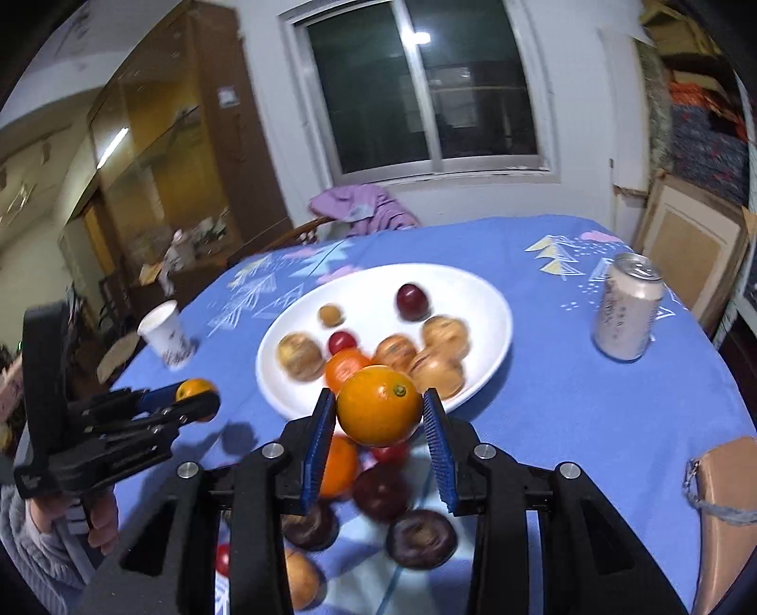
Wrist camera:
**Question:** How wide should I open the fingers to get around the orange at <379, 404>?
Options: 3.7 centimeters | 1.9 centimeters | 1.0 centimeters
**Answer:** 3.7 centimeters

**Question:** Which object lies further away from the lens, the drink can or the orange at <379, 404>?
Options: the orange | the drink can
**Answer:** the drink can

